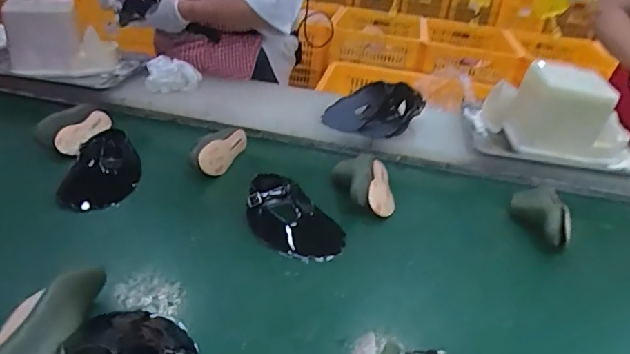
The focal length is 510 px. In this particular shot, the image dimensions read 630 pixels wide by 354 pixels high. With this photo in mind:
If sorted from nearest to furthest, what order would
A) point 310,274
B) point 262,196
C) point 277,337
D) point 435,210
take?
point 277,337 < point 310,274 < point 262,196 < point 435,210

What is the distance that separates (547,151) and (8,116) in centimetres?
133.2

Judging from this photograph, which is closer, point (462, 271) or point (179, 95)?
point (462, 271)

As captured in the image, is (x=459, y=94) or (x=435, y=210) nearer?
(x=435, y=210)

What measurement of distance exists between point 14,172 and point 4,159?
0.080 m

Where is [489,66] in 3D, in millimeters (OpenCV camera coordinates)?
(792, -500, 2348)

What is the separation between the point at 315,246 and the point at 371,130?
1.403ft

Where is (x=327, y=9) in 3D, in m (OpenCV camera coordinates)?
(0.061, -0.840, 2.588)

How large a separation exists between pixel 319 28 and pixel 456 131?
115.5 centimetres

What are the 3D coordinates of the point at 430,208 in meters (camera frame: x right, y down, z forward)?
(0.220, 0.060, 0.974)

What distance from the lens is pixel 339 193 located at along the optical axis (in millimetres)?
932

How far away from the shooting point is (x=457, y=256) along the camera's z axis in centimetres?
83.9

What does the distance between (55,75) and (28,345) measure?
2.874 feet

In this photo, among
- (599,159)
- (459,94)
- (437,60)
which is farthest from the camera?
(437,60)

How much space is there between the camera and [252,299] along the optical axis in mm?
709

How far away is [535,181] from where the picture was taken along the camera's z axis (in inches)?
43.33

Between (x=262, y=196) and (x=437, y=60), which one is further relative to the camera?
(x=437, y=60)

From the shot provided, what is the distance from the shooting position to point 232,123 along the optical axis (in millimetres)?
1198

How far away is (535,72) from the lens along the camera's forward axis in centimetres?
105.9

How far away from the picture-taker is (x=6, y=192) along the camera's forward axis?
0.901m

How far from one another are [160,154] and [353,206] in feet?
1.623

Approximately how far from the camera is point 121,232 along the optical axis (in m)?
0.865

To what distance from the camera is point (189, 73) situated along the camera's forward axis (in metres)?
1.262
